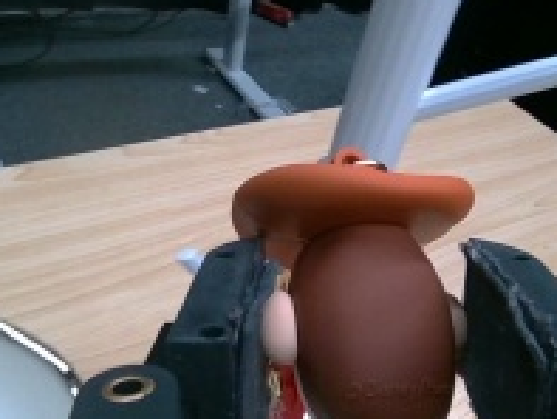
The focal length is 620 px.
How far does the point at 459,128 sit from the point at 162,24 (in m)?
1.792

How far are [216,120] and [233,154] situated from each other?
132.6 centimetres

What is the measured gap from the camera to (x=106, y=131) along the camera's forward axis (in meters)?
1.637

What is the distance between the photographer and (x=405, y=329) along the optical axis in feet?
0.293

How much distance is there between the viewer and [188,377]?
0.240 feet

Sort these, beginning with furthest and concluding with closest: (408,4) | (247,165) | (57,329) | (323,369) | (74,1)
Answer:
(74,1), (247,165), (57,329), (408,4), (323,369)

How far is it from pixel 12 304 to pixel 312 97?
1.721 metres

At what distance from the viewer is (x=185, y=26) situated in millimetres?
2186

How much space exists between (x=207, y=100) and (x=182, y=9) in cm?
59.1

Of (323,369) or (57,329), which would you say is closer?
(323,369)

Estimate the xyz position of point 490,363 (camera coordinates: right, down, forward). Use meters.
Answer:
(0.031, 0.023, 0.088)

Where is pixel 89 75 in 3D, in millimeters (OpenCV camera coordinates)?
(-548, -387, 1839)

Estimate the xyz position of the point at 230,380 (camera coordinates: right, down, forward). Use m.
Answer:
(-0.006, 0.021, 0.073)

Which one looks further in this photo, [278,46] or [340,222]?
[278,46]

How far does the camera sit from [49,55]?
6.176 ft

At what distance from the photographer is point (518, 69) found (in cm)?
15.2

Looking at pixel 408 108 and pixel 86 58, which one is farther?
pixel 86 58

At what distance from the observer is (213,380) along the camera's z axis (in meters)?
0.073

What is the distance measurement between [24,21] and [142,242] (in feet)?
6.182

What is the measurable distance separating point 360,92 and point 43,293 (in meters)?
0.243

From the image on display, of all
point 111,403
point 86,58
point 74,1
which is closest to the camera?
point 111,403

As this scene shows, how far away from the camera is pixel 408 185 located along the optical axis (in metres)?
0.096

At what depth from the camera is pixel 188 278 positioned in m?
0.364
